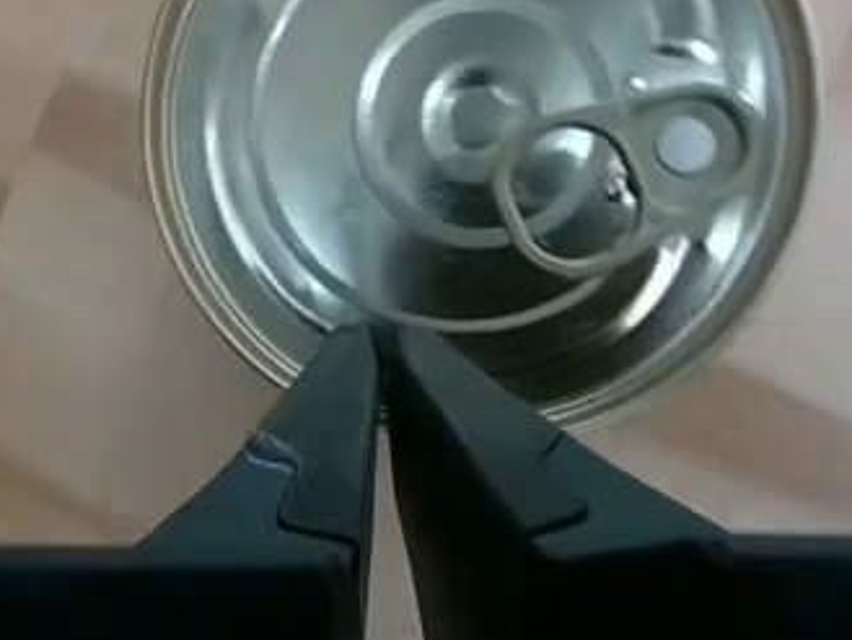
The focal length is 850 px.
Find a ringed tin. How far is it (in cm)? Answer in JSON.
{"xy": [482, 68], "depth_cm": 13.5}
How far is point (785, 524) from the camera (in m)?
0.145
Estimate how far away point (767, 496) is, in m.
0.146
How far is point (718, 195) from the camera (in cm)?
12.9
